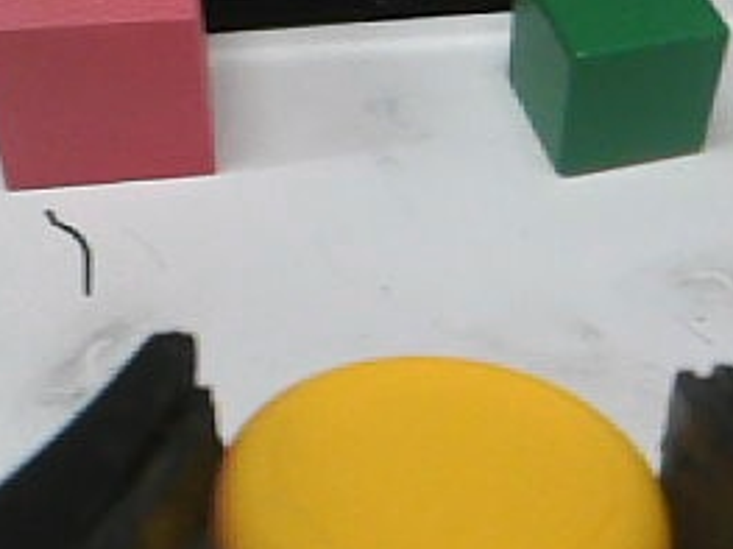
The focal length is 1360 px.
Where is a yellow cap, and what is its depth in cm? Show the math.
Location: (438, 522)
Opposite edges: (218, 530), (667, 530)
Apparent size = 667 − 218 = 449 px
True size ≈ 3.5 cm
Depth = focal length × true size ÷ apparent size = 1360 × 3.5 ÷ 449 = 10.6 cm
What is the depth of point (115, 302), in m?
0.369
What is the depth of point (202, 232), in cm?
38.8
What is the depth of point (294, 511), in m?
0.102
